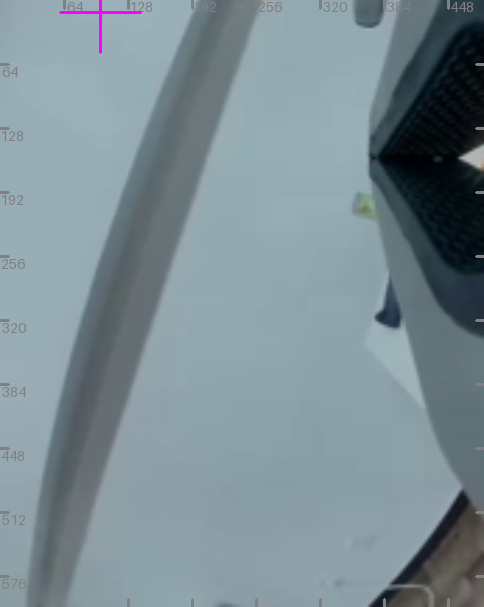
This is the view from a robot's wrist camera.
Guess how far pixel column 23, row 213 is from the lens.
77.4 cm
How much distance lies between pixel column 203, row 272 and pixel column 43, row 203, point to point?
52.2 cm
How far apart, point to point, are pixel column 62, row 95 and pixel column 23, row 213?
38.4 cm
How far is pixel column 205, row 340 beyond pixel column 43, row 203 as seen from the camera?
24.7 cm
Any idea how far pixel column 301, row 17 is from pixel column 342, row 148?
51.1 cm
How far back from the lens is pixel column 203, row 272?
96.0 cm
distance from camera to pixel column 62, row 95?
68.0 cm
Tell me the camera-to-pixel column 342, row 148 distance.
85.8 cm
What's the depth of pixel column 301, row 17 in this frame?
74.0 cm
